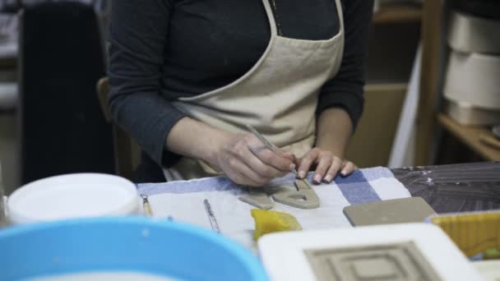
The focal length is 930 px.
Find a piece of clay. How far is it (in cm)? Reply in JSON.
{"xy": [298, 199], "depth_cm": 164.7}
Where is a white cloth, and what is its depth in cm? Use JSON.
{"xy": [240, 212], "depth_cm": 161.0}
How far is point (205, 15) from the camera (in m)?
1.902
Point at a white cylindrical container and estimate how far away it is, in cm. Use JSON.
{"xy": [73, 198], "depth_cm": 138.7}
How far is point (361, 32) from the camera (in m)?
2.162
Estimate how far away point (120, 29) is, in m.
1.880
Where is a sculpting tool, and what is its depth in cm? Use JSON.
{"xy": [268, 145], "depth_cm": 166.5}
